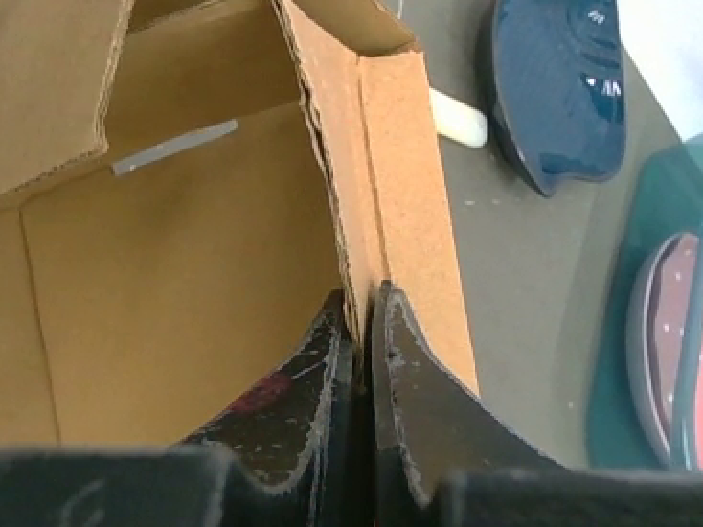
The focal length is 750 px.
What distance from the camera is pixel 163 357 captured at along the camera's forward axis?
20.0cm

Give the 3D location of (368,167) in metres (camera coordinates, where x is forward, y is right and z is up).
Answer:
(0.149, 0.004, 0.019)

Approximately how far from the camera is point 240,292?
18.3cm

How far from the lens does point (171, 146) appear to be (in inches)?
7.65

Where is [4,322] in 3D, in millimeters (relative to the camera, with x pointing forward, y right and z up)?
(243, -109, -18)

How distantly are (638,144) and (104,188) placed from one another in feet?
1.727

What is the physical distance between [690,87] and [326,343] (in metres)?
0.666

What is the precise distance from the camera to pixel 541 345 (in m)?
0.490

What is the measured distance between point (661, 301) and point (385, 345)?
472mm

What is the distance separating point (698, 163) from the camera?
0.578 meters

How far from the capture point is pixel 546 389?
0.489 meters

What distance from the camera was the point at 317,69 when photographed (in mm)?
131

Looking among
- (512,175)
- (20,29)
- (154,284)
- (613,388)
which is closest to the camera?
(20,29)

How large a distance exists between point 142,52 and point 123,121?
33 millimetres

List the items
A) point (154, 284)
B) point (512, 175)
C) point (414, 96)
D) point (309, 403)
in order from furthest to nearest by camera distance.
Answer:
1. point (512, 175)
2. point (154, 284)
3. point (414, 96)
4. point (309, 403)

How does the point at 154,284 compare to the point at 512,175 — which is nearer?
the point at 154,284

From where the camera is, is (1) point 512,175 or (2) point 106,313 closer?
(2) point 106,313

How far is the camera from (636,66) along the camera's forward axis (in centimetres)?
65.3

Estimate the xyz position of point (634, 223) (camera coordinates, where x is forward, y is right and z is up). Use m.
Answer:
(0.594, 0.228, 0.032)

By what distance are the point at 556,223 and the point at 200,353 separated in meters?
0.380

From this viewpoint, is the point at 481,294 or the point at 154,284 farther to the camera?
the point at 481,294

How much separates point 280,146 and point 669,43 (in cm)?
57.9

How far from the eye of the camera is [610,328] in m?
0.547
